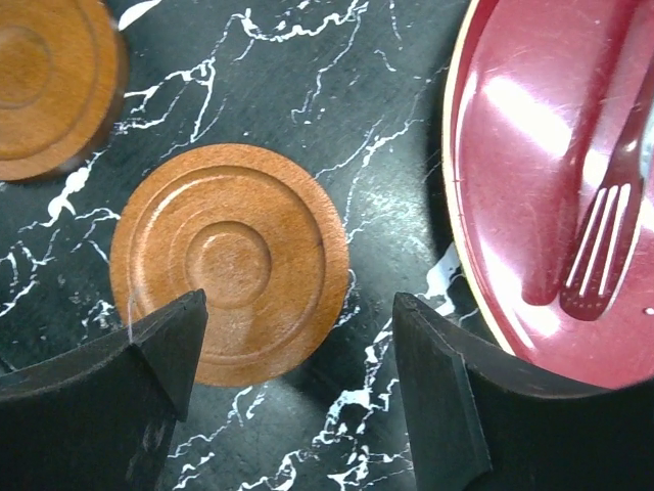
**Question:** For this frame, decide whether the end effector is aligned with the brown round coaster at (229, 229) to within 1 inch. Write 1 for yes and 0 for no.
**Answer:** 0

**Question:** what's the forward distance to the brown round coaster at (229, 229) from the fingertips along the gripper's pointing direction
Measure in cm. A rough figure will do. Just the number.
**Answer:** 6

